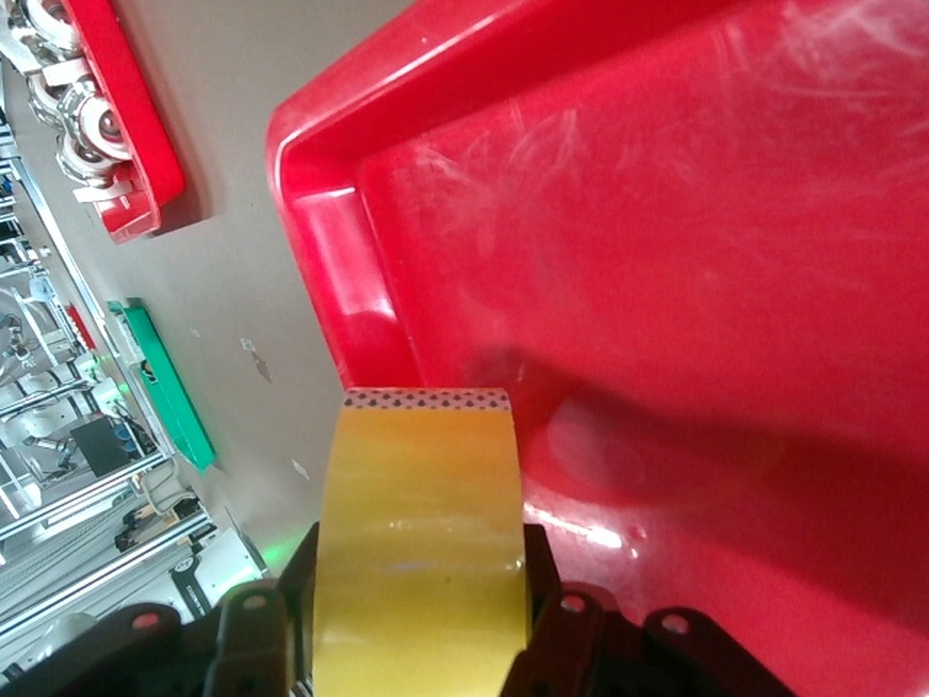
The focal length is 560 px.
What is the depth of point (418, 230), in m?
0.217
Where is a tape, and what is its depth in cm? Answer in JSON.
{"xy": [421, 537], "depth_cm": 13.2}
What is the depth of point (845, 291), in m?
0.112
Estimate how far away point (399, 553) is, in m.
0.130
